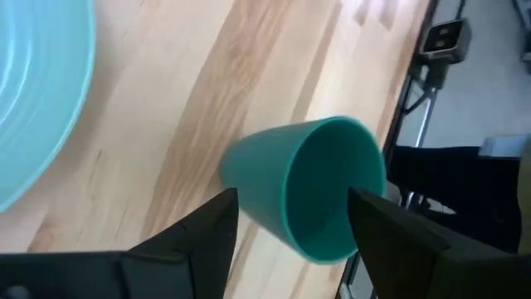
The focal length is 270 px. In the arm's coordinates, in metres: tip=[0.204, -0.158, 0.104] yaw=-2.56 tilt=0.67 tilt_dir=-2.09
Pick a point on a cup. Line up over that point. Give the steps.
Cup: pixel (327, 145)
Where the gripper would land: (274, 193)
Gap right in the image: about 0.065 m
Gap up in the image: about 0.018 m
Image right, in the arm's axes = (cos(yaw), sin(yaw)) = (cos(-2.56), sin(-2.56)) = (-0.836, -0.549)
Image up, in the arm's axes = (-sin(yaw), cos(yaw)) = (0.549, -0.836)
Move = gap right * image right + gap up * image up = 0.065 * (-0.836, -0.549) + 0.018 * (0.549, -0.836) = (-0.044, -0.051) m
Target = tip + move = (0.204, -0.158) + (-0.044, -0.051) = (0.160, -0.209) m
Distance to move = sqrt((-0.044)^2 + (-0.051)^2) = 0.067 m
Already lined up (within 0.02 m)? 0.067 >= 0.02, so no
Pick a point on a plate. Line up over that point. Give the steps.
Plate: pixel (46, 26)
Where the gripper would land: (274, 193)
Gap right in the image: about -0.082 m
Gap up in the image: about 0.083 m
Image right, in the arm's axes = (cos(yaw), sin(yaw)) = (cos(-2.56), sin(-2.56)) = (-0.836, -0.549)
Image up, in the arm's axes = (-sin(yaw), cos(yaw)) = (0.549, -0.836)
Move = gap right * image right + gap up * image up = -0.082 * (-0.836, -0.549) + 0.083 * (0.549, -0.836) = (0.114, -0.024) m
Target = tip + move = (0.204, -0.158) + (0.114, -0.024) = (0.318, -0.182) m
Distance to move = sqrt(0.114^2 + (-0.024)^2) = 0.116 m
Already lined up (within 0.02 m)? 0.116 >= 0.02, so no
